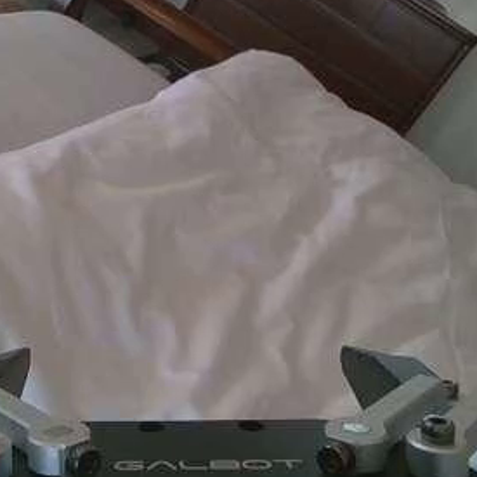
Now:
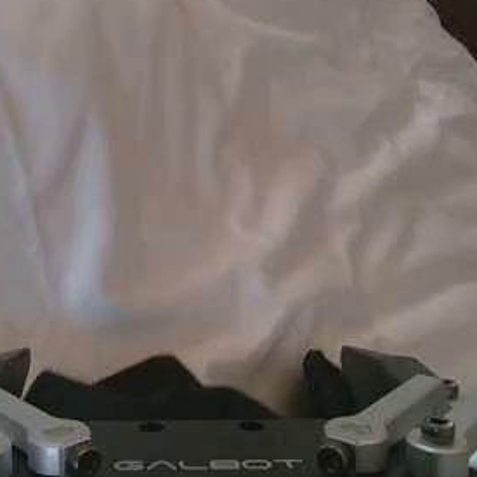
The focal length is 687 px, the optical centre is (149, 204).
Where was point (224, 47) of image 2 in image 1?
[121, 222]
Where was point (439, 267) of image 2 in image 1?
[381, 334]
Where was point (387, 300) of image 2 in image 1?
[333, 383]
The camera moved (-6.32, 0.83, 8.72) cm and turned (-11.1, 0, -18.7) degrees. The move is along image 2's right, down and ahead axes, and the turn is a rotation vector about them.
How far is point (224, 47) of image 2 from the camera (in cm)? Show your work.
Same point in image 1: (121, 222)
Lens distortion: small
Corrected for the turn = (121, 222) rotated by (11.1, 0, 18.7) degrees = (138, 80)
Parallax in x = 138 − 224 = -86 px
Pixels from centre = 138 − 149 = -11 px
Depth = (focal length × move right − pixels from centre × move ahead) ÷ parallax = (687 × (-6.32) − (-11) × 8.72) ÷ (-86) = (-4341.84 − (-95.92)) ÷ (-86) = -4245.92 ÷ (-86) = 49.4 cm
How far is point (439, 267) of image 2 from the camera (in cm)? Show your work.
Same point in image 1: (381, 334)
Lens distortion: small
Corrected for the turn = (381, 334) rotated by (11.1, 0, 18.7) degrees = (343, 267)
Parallax in x = 343 − 439 = -96 px
Pixels from centre = 343 − 149 = 194 px
Depth = (focal length × move right − pixels from centre × move ahead) ÷ parallax = (687 × (-6.32) − 194 × 8.72) ÷ (-96) = (-4341.84 − 1691.68) ÷ (-96) = -6033.52 ÷ (-96) = 62.8 cm
